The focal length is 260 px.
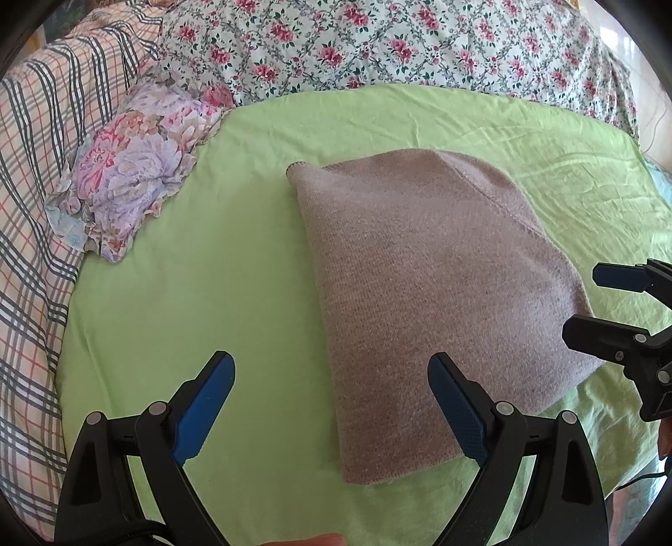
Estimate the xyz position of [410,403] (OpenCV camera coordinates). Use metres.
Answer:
(0.045, 0.068, 0.129)

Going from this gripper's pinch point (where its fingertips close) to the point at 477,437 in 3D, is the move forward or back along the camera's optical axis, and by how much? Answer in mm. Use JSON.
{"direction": "back", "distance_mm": 70}

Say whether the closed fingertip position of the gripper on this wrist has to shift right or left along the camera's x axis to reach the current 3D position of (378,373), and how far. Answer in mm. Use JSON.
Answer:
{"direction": "right", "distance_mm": 27}

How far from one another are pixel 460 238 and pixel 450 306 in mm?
62

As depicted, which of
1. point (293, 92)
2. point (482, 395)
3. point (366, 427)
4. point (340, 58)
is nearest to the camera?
point (482, 395)

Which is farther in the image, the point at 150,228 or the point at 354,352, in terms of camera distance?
the point at 150,228

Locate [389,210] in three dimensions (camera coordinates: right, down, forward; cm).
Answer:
(4.7, -5.7, 19.9)

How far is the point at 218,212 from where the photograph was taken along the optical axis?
320 mm

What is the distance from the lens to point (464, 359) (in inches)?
5.26

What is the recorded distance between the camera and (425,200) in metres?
0.212

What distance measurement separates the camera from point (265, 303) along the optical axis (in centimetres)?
22.4

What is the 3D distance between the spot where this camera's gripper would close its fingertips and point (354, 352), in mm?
20

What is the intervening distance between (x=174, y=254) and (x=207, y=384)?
0.264 metres

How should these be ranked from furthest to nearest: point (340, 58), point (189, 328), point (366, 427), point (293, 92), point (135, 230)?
point (293, 92) → point (340, 58) → point (135, 230) → point (189, 328) → point (366, 427)

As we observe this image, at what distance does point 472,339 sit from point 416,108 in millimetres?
437

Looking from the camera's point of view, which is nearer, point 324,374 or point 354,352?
point 354,352

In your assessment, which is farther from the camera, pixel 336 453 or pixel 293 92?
pixel 293 92

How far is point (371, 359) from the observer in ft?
0.458

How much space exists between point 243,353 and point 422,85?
0.574 metres

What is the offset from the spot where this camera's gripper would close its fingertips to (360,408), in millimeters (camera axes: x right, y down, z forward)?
(17, 37, 4)

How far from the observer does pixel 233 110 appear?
1.489ft

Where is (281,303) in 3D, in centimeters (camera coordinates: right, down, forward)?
(-4.3, 1.9, 22.1)

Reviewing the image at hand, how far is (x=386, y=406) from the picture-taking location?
130 mm

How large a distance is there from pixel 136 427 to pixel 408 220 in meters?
0.201

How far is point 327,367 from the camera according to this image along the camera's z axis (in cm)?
18.4

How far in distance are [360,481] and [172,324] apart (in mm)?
221

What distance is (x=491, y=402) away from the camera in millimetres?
70
